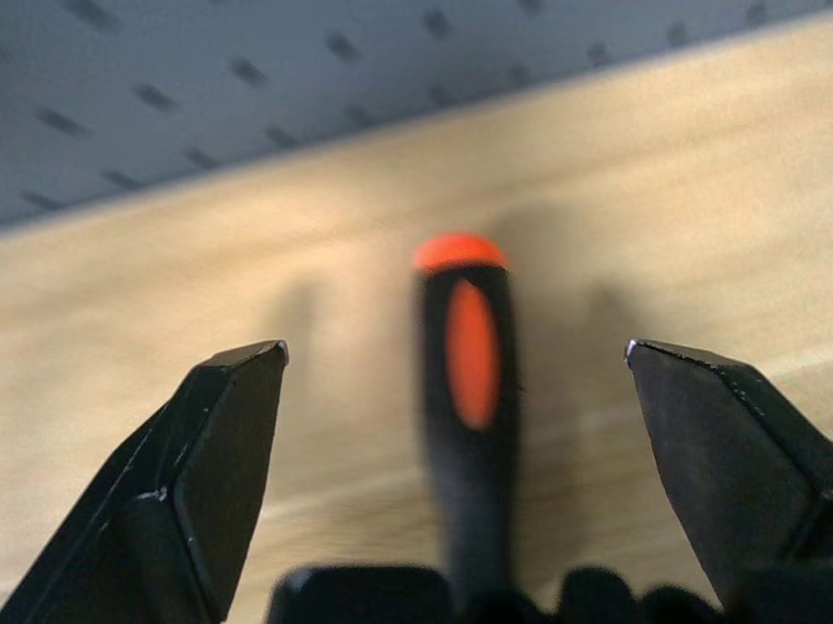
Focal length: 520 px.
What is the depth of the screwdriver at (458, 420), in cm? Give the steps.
Real span ≈ 2.3 cm
Edges: (420, 422), (518, 418)
Span in pixels = √((518 - 420)² + (422 - 418)²) = 98 px
Depth = focal length × real span / span in pixels = 520 × 2.3 / 98 = 12.2 cm
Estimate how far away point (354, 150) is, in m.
0.166
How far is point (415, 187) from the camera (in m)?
0.159
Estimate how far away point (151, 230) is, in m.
0.164
